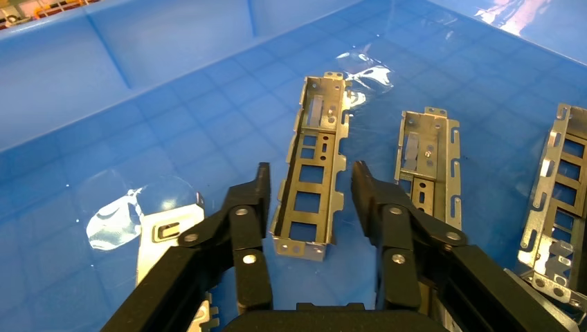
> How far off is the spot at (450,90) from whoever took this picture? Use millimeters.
238
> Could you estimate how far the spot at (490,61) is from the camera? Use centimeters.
25.8
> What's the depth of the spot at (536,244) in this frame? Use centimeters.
14.7
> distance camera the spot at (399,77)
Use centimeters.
25.0
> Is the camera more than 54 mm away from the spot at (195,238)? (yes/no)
yes
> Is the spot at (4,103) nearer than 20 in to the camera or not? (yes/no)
yes
